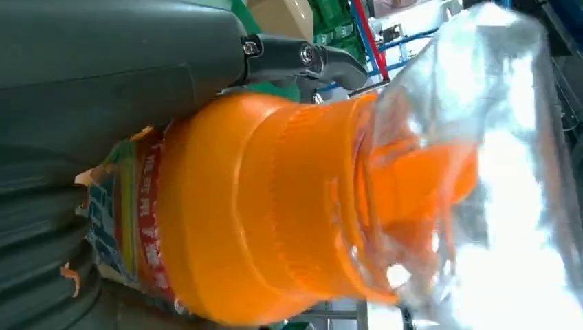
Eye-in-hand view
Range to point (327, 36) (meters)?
Approx. 2.69 meters.
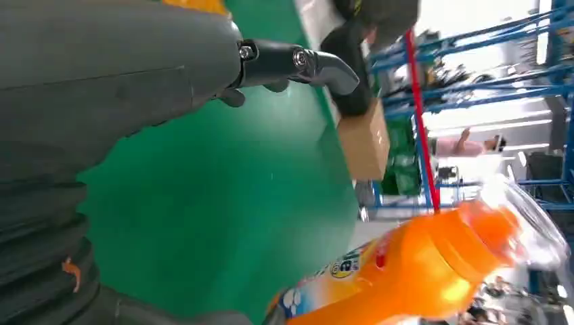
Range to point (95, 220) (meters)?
Approx. 0.30 meters.
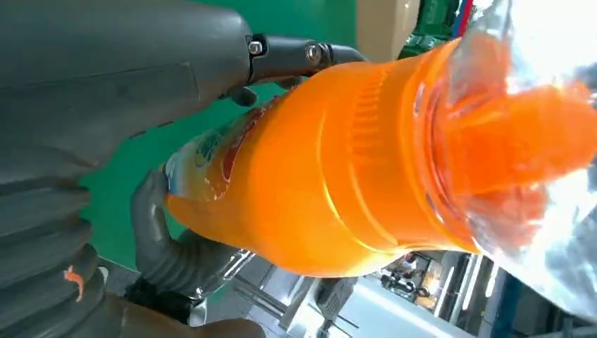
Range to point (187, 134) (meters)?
Approx. 0.46 meters.
